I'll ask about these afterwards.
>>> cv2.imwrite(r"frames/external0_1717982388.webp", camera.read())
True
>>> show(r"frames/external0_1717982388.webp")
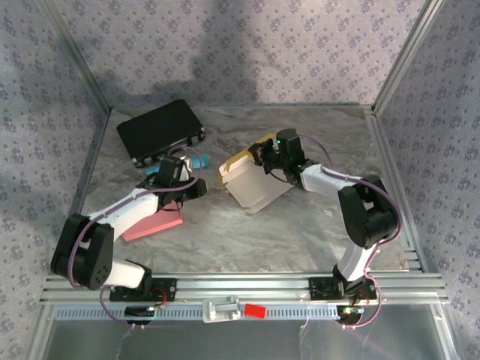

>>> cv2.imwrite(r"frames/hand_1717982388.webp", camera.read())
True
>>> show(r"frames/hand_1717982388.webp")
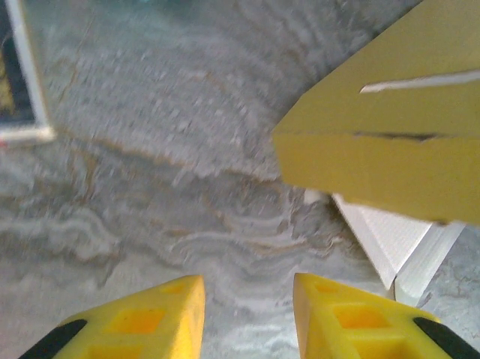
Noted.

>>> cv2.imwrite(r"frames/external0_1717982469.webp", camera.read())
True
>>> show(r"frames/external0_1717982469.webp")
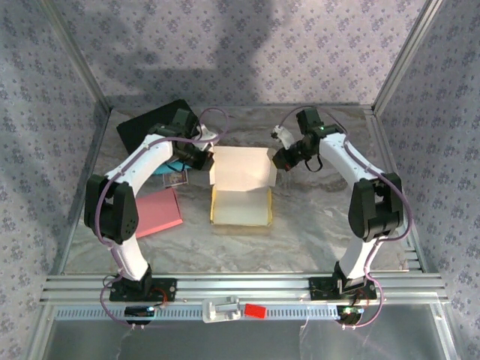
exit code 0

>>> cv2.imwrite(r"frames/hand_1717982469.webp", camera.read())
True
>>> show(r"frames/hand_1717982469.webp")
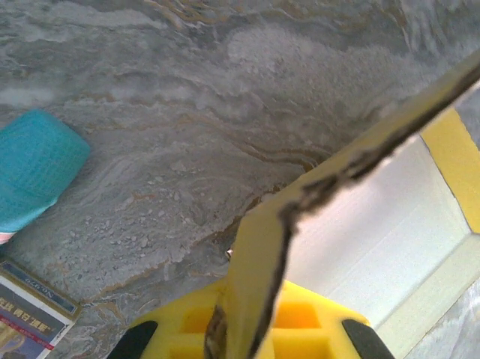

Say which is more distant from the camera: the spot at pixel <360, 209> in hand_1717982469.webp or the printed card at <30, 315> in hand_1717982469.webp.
The spot at pixel <360, 209> in hand_1717982469.webp

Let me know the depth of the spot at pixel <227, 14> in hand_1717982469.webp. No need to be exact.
About 214 mm

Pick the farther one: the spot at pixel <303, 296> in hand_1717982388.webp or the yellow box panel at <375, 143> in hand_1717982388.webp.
The yellow box panel at <375, 143> in hand_1717982388.webp

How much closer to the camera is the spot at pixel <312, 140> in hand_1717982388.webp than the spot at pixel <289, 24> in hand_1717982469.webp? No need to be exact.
84 mm

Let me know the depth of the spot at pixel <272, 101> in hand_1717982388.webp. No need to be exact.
About 182 mm

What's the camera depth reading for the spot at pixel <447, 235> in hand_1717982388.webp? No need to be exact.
About 264 mm

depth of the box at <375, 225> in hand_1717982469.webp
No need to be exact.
About 242 mm

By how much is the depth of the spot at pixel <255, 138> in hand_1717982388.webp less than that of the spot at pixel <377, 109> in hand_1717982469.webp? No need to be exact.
76 mm

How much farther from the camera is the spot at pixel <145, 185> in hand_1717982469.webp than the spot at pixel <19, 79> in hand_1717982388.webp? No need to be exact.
94 mm

